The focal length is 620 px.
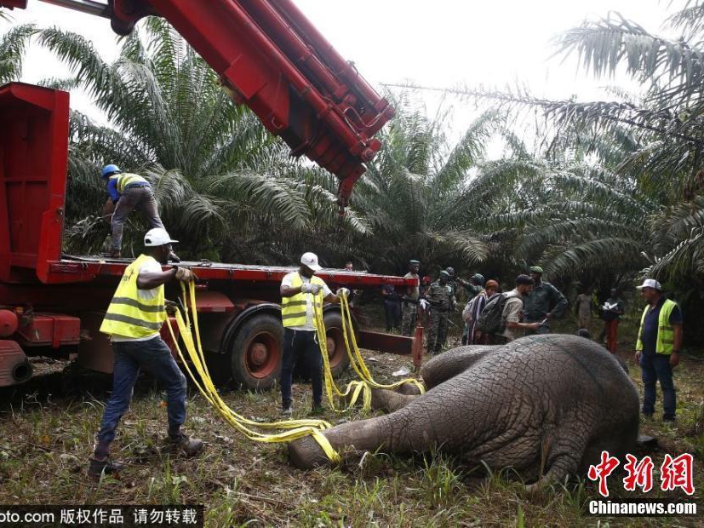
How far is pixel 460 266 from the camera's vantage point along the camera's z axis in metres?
16.2

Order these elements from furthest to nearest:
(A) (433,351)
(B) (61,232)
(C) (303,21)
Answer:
(A) (433,351), (C) (303,21), (B) (61,232)

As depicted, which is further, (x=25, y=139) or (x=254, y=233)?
(x=254, y=233)

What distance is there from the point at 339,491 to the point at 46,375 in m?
4.52

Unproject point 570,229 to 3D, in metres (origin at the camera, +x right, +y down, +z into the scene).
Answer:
(4.83, -0.76, 13.84)

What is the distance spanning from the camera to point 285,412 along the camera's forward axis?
602 cm

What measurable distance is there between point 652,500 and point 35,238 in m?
5.49

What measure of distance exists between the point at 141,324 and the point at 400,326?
9.32m

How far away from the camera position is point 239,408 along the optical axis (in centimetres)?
634

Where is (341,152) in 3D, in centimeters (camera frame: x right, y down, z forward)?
(-11, -124, 690)

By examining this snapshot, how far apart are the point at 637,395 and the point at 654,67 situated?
9.51 feet

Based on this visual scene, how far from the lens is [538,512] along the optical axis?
13.1 ft

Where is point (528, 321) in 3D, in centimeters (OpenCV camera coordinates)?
(215, 70, 763)

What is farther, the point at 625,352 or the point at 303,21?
the point at 625,352

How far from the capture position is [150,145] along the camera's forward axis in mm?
12111

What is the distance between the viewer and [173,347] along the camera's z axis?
638cm

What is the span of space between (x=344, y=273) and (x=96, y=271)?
3555 mm

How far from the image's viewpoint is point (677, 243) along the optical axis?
38.9ft

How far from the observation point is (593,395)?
4.66 m

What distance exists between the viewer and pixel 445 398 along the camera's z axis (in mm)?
4632

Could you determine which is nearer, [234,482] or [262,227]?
[234,482]

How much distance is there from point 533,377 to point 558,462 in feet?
2.03

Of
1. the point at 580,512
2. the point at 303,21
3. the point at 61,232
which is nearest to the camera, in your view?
the point at 580,512
